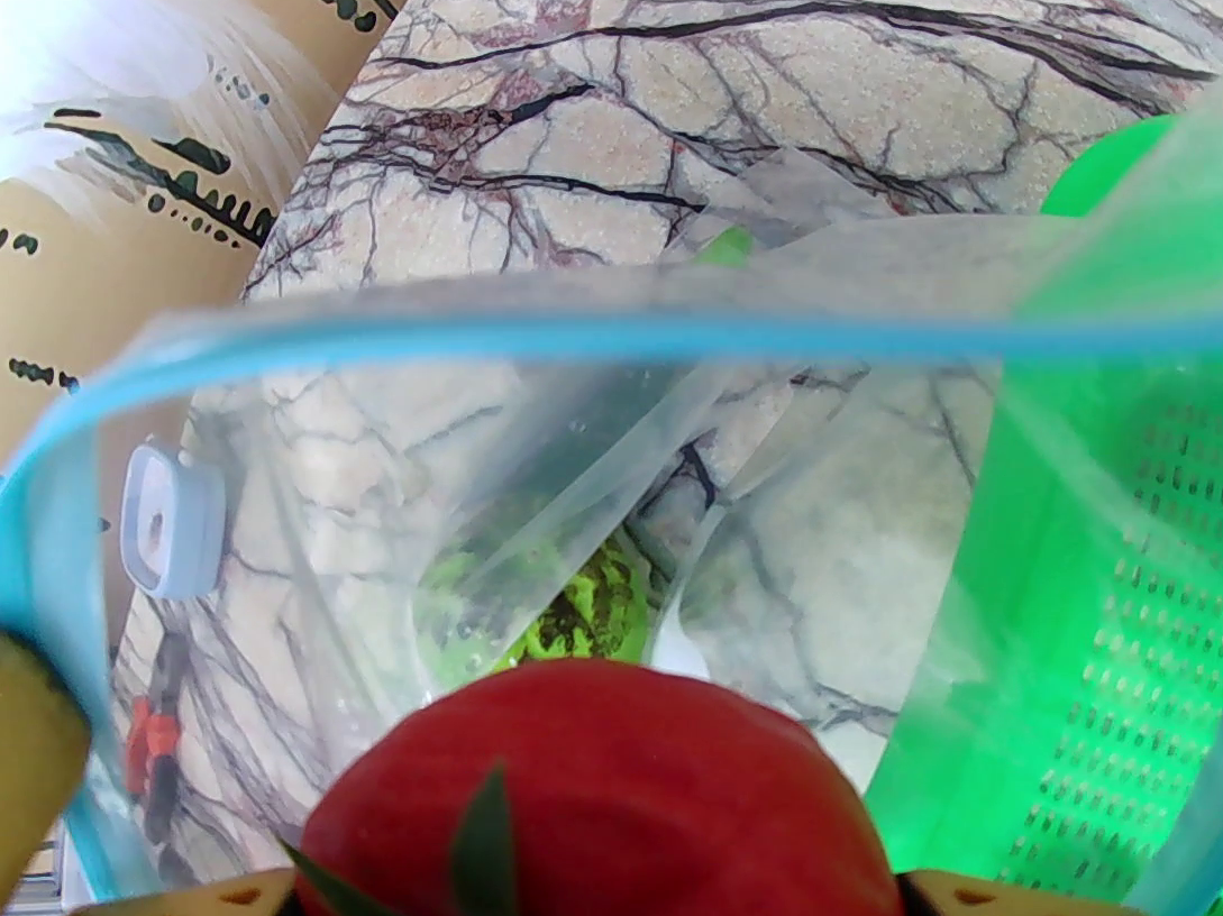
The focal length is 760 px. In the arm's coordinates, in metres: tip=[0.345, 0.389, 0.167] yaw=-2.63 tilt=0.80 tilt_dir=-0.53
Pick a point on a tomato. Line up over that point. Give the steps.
Tomato: at (604, 809)
Going straight down, the gripper lands at: (630, 868)
Error right in the picture ~ 0.007 m (measured parallel to the ground, though from here the point appears left of the landing spot)
Error up in the picture ~ 0.013 m
Picture right, in the arm's axes = (cos(yaw), sin(yaw)) = (cos(-2.63), sin(-2.63)) = (-0.872, -0.490)
Picture up, in the arm's axes = (-sin(yaw), cos(yaw)) = (0.490, -0.872)
Move = error right * picture right + error up * picture up = 0.007 * (-0.872, -0.490) + 0.013 * (0.490, -0.872) = (0.000, -0.015) m
Target = tip + move = (0.345, 0.389) + (0.000, -0.015) = (0.345, 0.374) m
Distance to move = sqrt(0.000**2 + (-0.015)**2) = 0.015 m
Lined up to begin with (within 0.02 m)? 0.015 < 0.02, so yes
